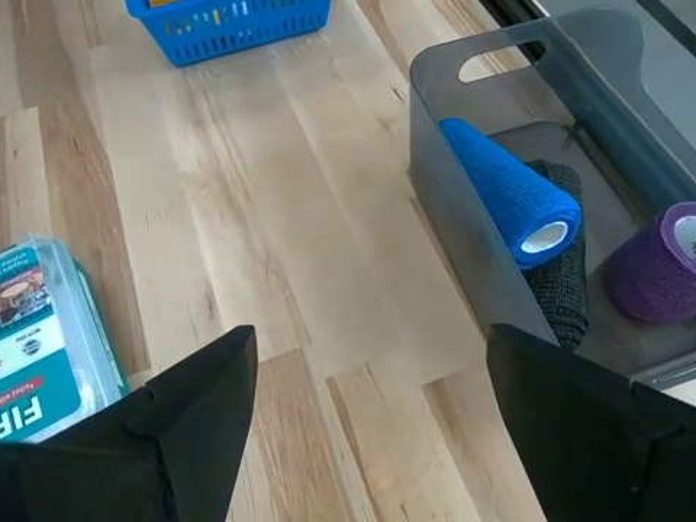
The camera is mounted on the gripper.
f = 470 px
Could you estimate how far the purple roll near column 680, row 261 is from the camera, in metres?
approximately 0.226 m
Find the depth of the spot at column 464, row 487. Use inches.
approximately 9.2 in
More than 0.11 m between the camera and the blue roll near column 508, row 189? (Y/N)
Y
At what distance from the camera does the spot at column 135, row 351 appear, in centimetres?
approximately 26.5 cm
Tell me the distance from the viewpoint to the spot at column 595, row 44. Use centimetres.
approximately 28.0 cm
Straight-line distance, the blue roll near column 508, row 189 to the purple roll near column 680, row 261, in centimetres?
approximately 8.8 cm
